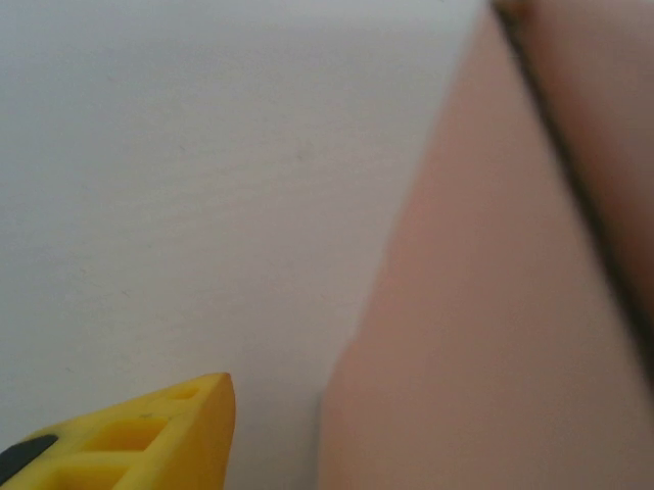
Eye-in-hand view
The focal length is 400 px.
Along the optical axis, the spot at pixel (165, 46) is offset behind the spot at pixel (172, 434) by 5.1 cm.
The estimated depth of the spot at pixel (348, 432) from the camera is 10.5 cm.
The estimated depth of the spot at pixel (53, 303) from the camera is 9.7 cm.
Seen from the camera, the spot at pixel (467, 59) lies at a depth of 13.8 cm.
Looking through the camera, the spot at pixel (433, 52) is about 13.6 cm away.
In this image, the depth of the spot at pixel (298, 187) is roughly 11.7 cm.
Measured in 3D, the distance from the spot at pixel (172, 434) to the spot at pixel (53, 303) is 5.5 cm.
